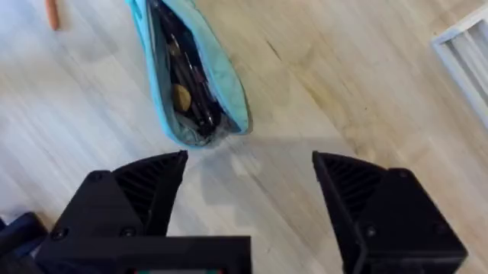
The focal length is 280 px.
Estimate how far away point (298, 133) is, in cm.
39.2
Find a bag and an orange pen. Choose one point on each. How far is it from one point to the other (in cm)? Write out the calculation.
Bag: at (191, 76), depth ≈ 35.4 cm
Orange pen: at (52, 14), depth ≈ 38.3 cm
Gap across the image ≈ 21.7 cm
Depth gap = 38.3 - 35.4 = 2.9 cm
Total distance = √(gap across the image² + depth gap²) = √(21.7² + 2.9²) = 21.9 cm
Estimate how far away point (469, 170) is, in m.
0.394
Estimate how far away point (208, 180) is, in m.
0.392
